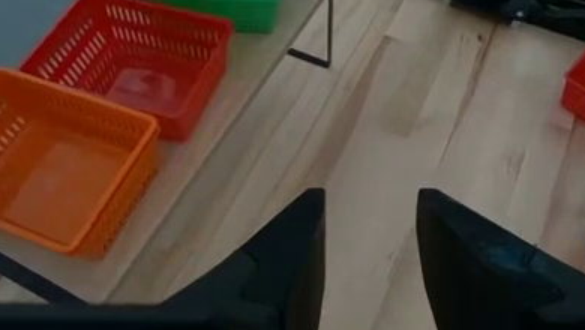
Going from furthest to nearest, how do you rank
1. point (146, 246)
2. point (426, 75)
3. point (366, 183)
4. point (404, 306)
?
point (426, 75)
point (366, 183)
point (404, 306)
point (146, 246)

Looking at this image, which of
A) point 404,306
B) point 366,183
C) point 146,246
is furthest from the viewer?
point 366,183

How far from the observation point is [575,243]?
524 mm

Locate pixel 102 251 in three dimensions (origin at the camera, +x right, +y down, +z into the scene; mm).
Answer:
(-140, 63, 379)

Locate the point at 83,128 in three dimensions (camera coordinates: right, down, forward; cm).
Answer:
(-17.9, -3.3, 43.4)

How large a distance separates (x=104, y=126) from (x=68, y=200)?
0.07m

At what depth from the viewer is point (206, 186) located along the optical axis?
0.58 metres

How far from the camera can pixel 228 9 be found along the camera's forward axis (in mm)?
466

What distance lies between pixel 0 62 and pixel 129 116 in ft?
5.84

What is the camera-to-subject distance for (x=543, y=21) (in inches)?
26.44

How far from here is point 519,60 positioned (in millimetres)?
652

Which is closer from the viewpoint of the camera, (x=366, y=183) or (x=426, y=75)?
(x=366, y=183)

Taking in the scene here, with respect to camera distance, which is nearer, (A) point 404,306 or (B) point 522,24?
(A) point 404,306

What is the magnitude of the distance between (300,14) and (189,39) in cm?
12.1

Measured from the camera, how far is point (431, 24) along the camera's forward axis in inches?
27.20

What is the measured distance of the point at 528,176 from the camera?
0.57 metres

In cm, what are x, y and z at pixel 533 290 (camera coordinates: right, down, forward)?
(3.2, 1.6, 6.2)

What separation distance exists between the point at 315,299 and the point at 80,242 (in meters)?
0.28

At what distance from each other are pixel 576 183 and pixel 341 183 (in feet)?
0.93

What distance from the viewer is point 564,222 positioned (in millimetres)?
536

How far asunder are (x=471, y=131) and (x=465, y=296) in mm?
561

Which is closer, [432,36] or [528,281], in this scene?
[528,281]

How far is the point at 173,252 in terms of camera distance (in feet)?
1.79
